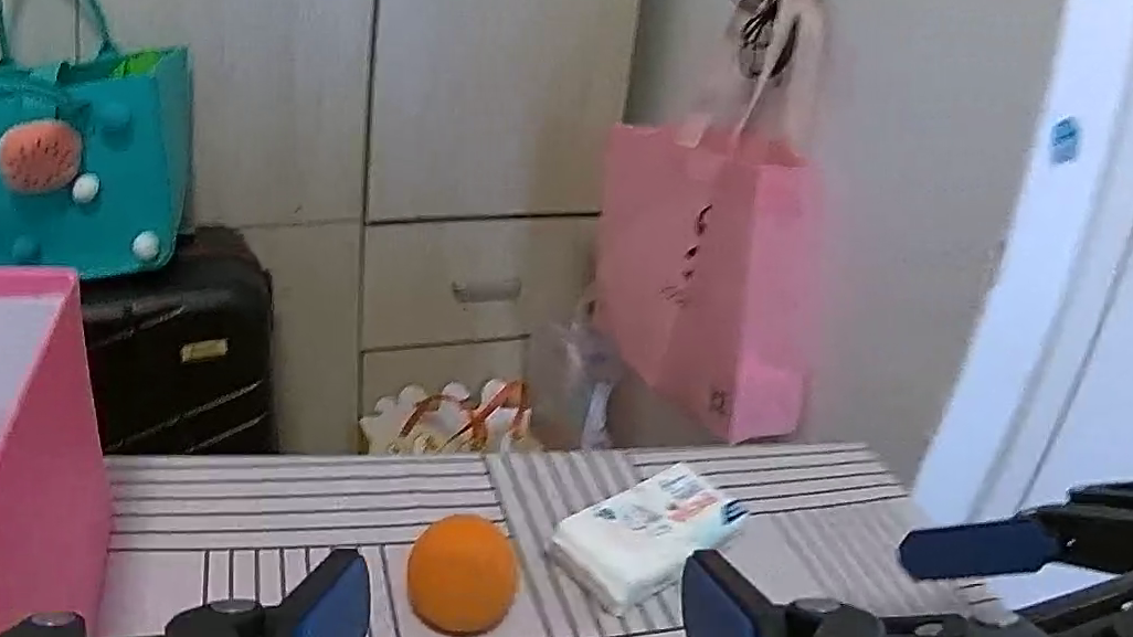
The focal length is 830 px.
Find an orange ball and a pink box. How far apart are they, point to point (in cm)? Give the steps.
Orange ball: at (461, 575), depth ≈ 27.6 cm
Pink box: at (33, 453), depth ≈ 20.4 cm
Difference across the image ≈ 12.7 cm
Depth difference = 27.6 - 20.4 = 7.2 cm
Distance = √(difference across the image² + depth difference²) = √(12.7² + 7.2²) = 14.6 cm
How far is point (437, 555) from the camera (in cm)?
27.8
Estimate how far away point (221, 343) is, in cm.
80.8
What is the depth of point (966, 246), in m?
0.545
